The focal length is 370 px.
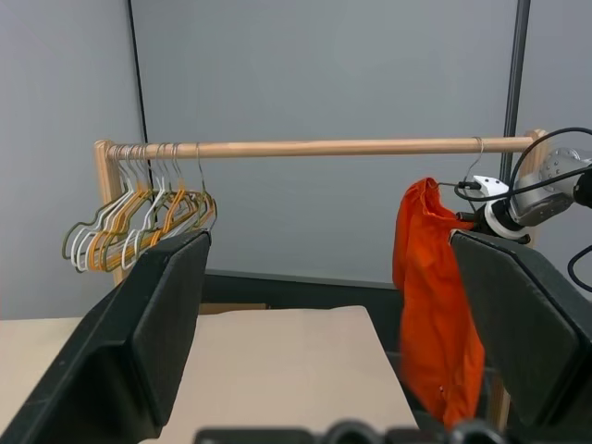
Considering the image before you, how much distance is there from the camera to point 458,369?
0.582m

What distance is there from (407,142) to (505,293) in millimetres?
583

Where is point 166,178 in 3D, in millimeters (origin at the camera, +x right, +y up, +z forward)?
(-243, 85, 691)

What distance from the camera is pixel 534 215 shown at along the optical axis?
46.4 cm

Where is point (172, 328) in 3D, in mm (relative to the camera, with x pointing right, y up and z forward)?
(-25, -22, 75)

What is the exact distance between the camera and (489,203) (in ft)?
1.660

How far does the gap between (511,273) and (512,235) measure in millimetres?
490

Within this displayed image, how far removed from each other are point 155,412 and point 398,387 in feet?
1.667

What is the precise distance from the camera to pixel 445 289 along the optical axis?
1.886 feet

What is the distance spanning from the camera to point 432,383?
2.027 feet

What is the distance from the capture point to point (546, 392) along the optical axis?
0.067 m

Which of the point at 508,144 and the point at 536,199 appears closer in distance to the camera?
the point at 536,199

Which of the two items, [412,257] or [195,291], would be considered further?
[412,257]

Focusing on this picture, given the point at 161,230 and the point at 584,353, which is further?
the point at 161,230

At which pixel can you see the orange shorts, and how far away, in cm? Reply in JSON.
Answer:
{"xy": [430, 296], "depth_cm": 59.6}

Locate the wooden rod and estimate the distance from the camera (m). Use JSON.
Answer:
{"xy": [324, 147], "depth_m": 0.668}

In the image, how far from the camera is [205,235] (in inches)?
3.90

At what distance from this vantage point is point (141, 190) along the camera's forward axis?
27.09 inches
